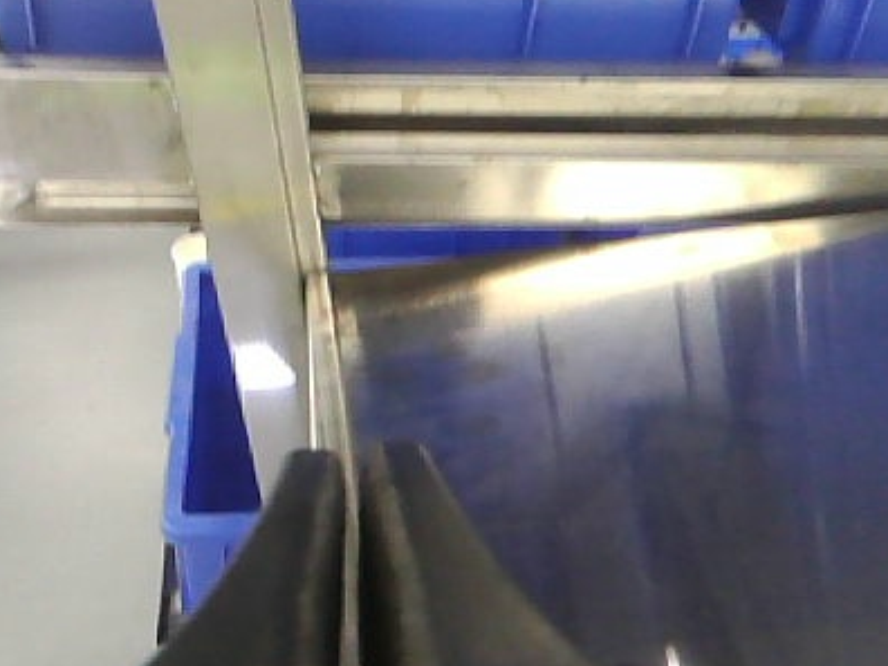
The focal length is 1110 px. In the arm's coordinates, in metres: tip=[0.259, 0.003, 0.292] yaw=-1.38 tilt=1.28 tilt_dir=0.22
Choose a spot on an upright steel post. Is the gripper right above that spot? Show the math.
Upright steel post: pixel (209, 23)
Spot straight below the gripper: below the image
Offset right in the image: about -0.074 m
Offset up in the image: about 0.415 m
Image right, in the arm's axes = (cos(yaw), sin(yaw)) = (cos(-1.38), sin(-1.38)) = (0.190, -0.982)
Image up, in the arm's axes = (-sin(yaw), cos(yaw)) = (0.982, 0.190)
Move = offset right * image right + offset up * image up = -0.074 * (0.190, -0.982) + 0.415 * (0.982, 0.190) = (0.393, 0.152) m
New position = tip + move = (0.259, 0.003) + (0.393, 0.152) = (0.652, 0.155) m
Length of the move = sqrt(0.393^2 + 0.152^2) = 0.421 m
Lined up (within 0.02 m)? 0.421 >= 0.02, so no
